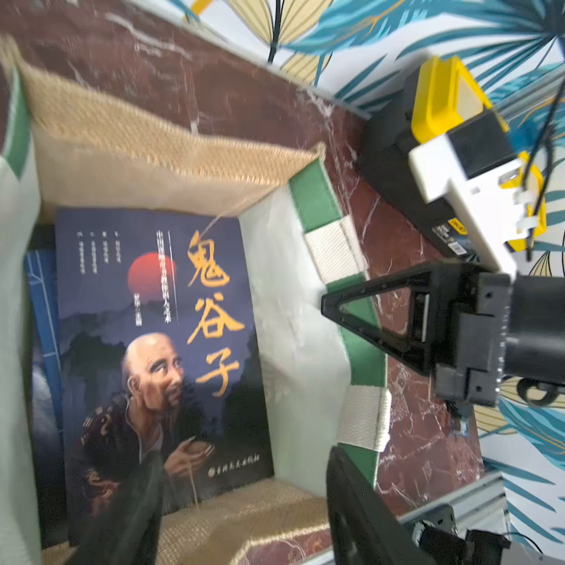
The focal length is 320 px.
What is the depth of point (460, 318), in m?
0.162
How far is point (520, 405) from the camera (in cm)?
66.8
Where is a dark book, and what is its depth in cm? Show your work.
Position in the image: (159, 344)
Opposite edges: (61, 377), (259, 366)
Size in the image = sqrt((259 - 61)**2 + (377 - 366)**2) = 198 px
Actual size ~ 14.5 cm
Distance from the camera = focal length * actual size / size in the image = 320 * 14.5 / 198 = 23.4 cm
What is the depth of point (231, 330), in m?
0.263
